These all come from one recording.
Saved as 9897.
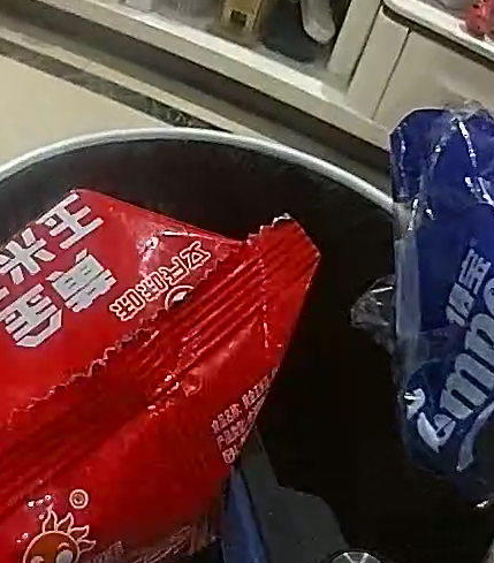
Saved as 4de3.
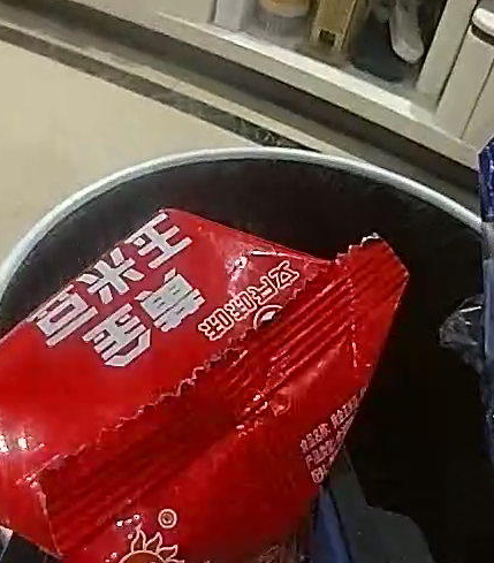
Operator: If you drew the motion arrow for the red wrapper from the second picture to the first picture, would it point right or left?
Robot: left
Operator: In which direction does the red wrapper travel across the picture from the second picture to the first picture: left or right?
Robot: left
